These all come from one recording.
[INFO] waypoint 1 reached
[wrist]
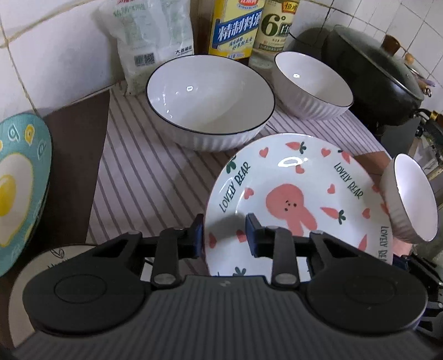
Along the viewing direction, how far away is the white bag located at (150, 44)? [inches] ~7.6 inches
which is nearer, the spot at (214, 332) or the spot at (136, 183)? The spot at (214, 332)
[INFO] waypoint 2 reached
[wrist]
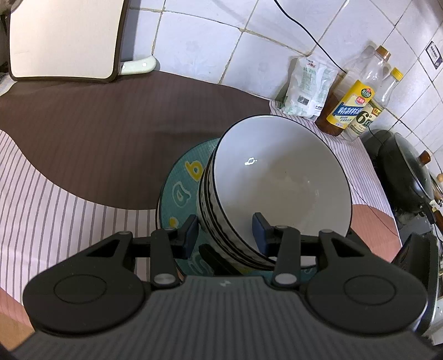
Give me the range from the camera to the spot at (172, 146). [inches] ~10.9 inches
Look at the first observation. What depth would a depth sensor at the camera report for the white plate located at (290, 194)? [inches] ~7.6 inches
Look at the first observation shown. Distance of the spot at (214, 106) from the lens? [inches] ~9.0 inches
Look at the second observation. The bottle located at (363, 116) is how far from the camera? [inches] ~16.8 inches
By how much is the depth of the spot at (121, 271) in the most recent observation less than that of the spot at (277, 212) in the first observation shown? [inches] 4.8 inches
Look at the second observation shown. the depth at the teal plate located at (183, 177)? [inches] ~8.3 inches
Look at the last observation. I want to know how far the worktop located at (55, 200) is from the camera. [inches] ~7.0 inches
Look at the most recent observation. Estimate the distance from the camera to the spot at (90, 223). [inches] ~7.2 inches
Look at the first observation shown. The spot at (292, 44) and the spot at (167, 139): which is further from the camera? The spot at (292, 44)
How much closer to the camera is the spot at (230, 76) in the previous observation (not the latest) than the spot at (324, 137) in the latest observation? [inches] 8.8 inches
